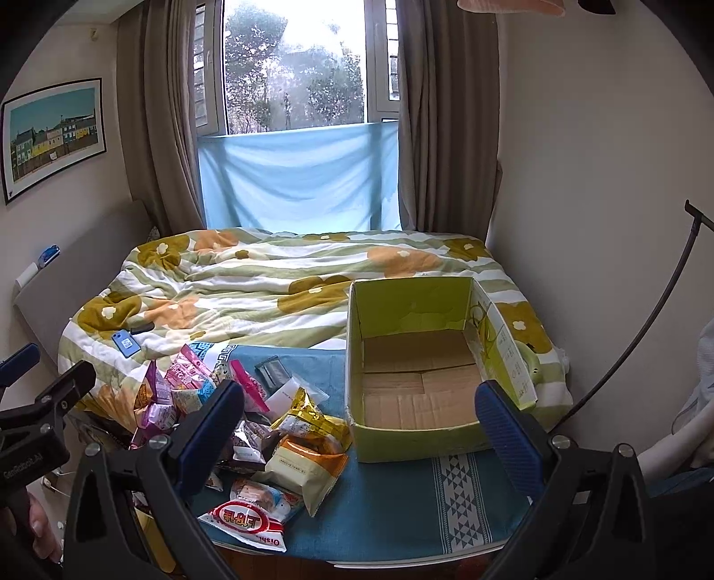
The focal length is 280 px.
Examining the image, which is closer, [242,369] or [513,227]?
[242,369]

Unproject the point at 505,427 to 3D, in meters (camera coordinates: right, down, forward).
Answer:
(0.055, 0.046, 0.084)

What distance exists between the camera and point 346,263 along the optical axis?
111.4cm

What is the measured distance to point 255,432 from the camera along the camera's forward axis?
345mm

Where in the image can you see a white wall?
(602, 179)

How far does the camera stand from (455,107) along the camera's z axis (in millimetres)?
1087

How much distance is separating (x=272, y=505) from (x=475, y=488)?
0.933 ft

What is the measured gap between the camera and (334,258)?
1148 mm

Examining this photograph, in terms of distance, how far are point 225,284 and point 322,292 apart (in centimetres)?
43.8

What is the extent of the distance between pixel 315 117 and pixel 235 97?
20.21 inches

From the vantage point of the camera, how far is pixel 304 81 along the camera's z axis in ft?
3.745

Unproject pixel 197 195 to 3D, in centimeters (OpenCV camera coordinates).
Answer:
(-96.4, -65.4, 135.1)

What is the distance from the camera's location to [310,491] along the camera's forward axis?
0.284m

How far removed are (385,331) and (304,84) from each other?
1.465m

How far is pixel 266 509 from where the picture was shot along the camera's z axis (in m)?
0.259

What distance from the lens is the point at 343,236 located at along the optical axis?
137.5 centimetres

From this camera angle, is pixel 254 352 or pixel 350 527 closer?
pixel 350 527

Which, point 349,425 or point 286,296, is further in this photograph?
point 286,296
